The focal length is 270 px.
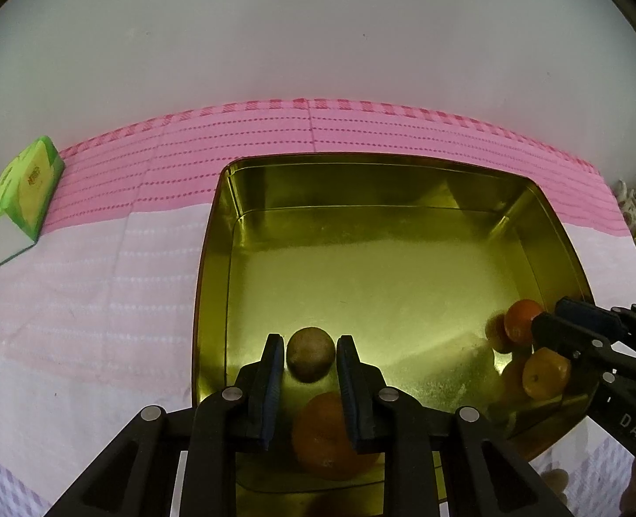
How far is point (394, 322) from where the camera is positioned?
151 mm

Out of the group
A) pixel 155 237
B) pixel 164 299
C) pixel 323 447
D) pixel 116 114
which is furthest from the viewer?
pixel 116 114

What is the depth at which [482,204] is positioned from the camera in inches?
7.54

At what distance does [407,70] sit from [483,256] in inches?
8.70

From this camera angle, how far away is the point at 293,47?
0.711 ft

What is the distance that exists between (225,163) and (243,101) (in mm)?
111

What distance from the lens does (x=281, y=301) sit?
15.4 cm

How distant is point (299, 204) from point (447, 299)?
0.119 metres

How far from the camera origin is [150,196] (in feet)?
0.629

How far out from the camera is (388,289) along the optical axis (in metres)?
0.162

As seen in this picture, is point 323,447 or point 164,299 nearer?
point 323,447

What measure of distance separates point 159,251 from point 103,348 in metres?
0.079

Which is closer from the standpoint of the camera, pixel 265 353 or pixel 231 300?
pixel 265 353

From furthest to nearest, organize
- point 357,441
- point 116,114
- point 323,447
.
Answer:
point 116,114, point 323,447, point 357,441

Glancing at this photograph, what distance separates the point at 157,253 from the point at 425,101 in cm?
32.9

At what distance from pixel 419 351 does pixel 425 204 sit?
110 mm

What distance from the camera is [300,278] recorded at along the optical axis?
0.162 m

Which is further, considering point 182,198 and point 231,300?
point 182,198

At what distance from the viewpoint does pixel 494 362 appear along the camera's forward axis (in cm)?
13.8

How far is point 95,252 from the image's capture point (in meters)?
0.162

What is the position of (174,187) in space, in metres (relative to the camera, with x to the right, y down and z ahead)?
(-0.118, -0.060, 0.197)

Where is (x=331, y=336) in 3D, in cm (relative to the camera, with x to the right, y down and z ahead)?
(0.8, 4.3, 14.5)

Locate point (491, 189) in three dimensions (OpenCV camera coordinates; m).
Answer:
(0.137, -0.055, 0.176)
